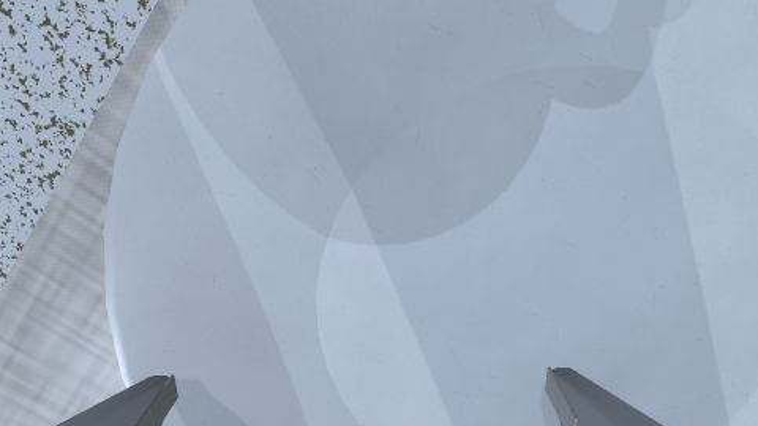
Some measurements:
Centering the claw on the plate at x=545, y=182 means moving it 5 cm right and 5 cm up.
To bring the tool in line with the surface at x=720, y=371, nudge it right.
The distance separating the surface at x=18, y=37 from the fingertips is 13 cm.
